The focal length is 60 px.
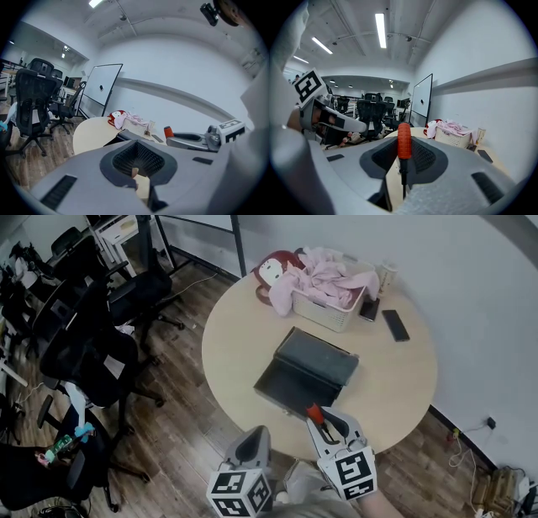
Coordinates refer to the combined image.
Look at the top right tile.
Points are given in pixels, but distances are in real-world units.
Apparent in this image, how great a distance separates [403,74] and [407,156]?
11.004ft

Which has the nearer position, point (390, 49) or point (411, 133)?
point (411, 133)

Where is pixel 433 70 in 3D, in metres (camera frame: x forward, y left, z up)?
(1.292, -0.700, 0.821)

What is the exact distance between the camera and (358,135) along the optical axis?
4.738 ft

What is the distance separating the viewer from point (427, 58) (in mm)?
1632

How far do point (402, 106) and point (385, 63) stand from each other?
114.53 inches

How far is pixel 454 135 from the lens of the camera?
32.9 cm

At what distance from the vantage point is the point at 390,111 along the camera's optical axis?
237.4 centimetres

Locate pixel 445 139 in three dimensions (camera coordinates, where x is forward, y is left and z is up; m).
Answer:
(0.389, -0.307, -0.250)

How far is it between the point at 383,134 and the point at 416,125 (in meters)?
1.225

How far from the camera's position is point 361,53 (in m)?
2.499

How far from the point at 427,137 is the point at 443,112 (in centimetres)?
77.1

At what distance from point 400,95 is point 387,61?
2.409m

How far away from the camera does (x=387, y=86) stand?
4.323 meters

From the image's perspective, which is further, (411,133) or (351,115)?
(351,115)

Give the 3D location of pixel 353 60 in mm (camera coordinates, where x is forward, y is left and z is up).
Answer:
(2505, 2836, 2521)

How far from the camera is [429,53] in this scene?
4.987ft

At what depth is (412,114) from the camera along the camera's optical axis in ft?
9.460

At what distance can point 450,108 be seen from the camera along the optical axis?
928 millimetres

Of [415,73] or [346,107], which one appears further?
[415,73]

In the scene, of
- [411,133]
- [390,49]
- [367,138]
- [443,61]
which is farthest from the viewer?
[390,49]

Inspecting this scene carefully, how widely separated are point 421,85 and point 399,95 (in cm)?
301.4

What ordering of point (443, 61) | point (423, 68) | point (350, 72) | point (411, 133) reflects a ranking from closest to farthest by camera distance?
point (411, 133) → point (443, 61) → point (423, 68) → point (350, 72)
